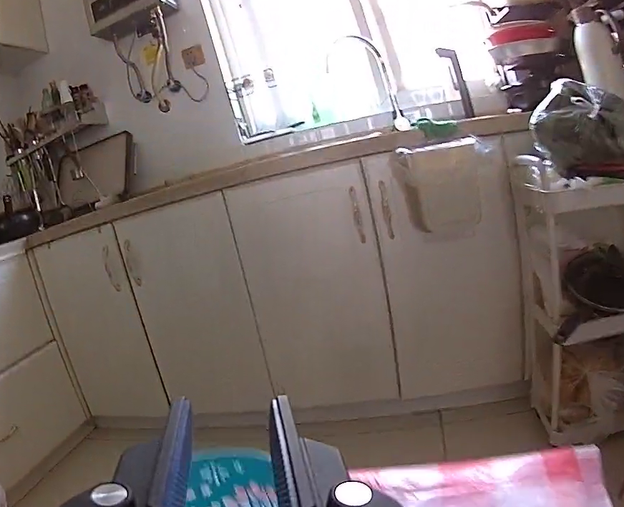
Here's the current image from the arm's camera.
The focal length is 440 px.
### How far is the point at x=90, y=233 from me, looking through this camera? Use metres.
roughly 1.247 metres

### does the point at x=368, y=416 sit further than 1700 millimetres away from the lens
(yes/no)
no

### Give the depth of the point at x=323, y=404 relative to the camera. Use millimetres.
roughly 1257 millimetres

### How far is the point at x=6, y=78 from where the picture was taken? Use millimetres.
roughly 1661 millimetres

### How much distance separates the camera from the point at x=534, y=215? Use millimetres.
roughly 928 millimetres

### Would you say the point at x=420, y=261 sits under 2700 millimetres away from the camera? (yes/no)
yes

